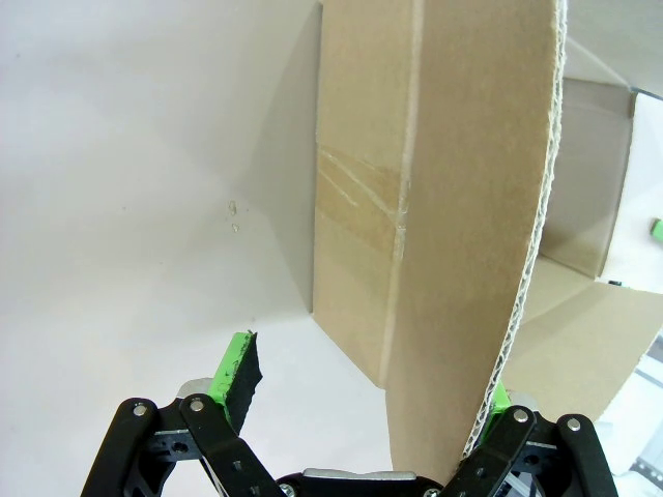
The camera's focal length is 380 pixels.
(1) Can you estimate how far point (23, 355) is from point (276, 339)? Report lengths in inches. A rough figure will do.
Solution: 8 inches
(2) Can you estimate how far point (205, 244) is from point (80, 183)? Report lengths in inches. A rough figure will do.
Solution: 4 inches
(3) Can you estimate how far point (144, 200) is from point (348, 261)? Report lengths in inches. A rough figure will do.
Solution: 5 inches
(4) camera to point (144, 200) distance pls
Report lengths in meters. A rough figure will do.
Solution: 0.22 meters
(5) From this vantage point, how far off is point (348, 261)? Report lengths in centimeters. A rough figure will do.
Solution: 24 centimeters
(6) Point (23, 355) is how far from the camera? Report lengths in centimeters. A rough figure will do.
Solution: 20 centimeters
